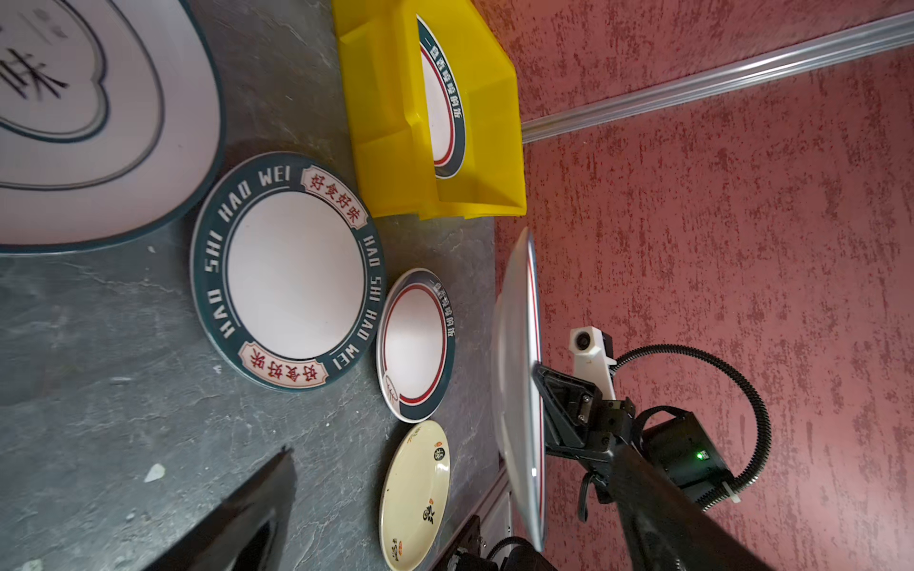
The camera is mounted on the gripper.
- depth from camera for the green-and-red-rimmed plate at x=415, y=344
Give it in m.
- Looks like 0.424 m.
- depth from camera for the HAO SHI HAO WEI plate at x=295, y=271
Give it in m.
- Looks like 0.268 m.
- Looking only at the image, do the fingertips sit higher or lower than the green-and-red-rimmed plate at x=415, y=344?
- In the image, the fingertips appear lower than the green-and-red-rimmed plate at x=415, y=344.
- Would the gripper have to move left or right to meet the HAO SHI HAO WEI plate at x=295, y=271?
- My answer: left.
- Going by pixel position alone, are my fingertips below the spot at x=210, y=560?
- No.
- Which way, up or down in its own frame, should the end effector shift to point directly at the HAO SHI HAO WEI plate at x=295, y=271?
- Move down.
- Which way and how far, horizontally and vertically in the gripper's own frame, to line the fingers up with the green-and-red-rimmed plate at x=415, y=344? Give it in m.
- Move 0.045 m left and 0.169 m down.
